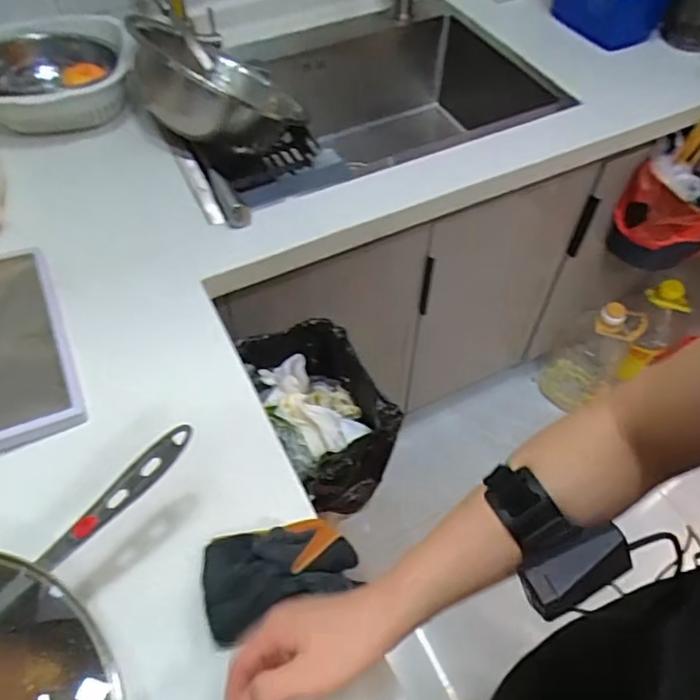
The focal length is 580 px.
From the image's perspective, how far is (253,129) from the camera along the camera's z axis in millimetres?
867

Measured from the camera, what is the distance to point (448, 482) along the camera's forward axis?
141.1 cm

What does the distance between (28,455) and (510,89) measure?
1311 millimetres

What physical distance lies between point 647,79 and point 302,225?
0.684 metres

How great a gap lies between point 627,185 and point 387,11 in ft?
1.832

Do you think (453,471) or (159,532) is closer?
(159,532)

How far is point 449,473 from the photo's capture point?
1419 mm

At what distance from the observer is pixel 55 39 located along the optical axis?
2.828ft

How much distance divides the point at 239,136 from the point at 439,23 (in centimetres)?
54.2

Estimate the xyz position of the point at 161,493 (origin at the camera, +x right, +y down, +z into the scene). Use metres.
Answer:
(-0.187, 0.143, 0.574)

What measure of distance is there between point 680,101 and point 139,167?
0.926 m

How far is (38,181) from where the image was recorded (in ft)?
2.914

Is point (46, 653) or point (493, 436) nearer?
point (46, 653)

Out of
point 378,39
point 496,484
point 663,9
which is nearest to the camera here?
point 496,484

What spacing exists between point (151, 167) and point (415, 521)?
0.954 meters

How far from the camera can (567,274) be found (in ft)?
4.267

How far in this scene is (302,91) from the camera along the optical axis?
1.123 meters

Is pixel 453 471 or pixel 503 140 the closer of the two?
pixel 503 140

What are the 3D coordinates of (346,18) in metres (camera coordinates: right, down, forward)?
(-0.006, -0.638, 1.114)

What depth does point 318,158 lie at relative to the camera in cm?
89.2

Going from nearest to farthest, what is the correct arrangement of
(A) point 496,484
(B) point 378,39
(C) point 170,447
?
(A) point 496,484 < (C) point 170,447 < (B) point 378,39

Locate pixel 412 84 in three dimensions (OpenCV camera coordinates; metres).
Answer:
(0.134, -0.569, 1.238)

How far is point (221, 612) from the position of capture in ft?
1.601
